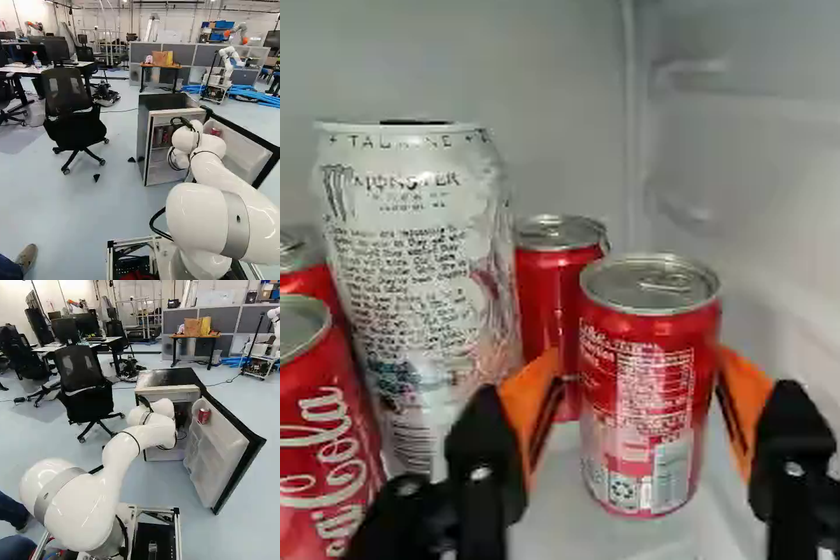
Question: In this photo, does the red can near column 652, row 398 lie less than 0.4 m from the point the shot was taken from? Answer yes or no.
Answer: yes

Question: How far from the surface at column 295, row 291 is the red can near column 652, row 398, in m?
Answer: ~0.129 m

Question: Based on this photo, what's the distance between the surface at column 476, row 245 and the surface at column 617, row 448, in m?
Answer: That's roughly 0.094 m.

